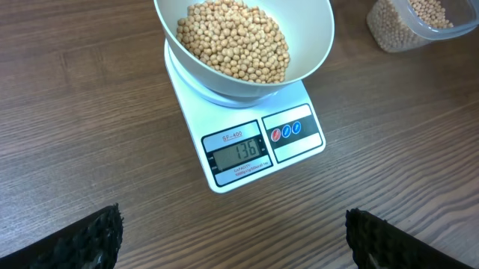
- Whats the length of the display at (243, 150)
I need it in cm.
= 4.8
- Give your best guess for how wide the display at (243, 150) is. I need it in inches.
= 0.8
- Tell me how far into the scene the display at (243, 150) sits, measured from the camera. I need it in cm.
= 26.0
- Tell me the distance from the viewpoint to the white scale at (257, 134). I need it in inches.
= 10.5
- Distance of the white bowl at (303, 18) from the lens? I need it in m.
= 0.261
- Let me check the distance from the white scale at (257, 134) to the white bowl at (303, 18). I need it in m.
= 0.136
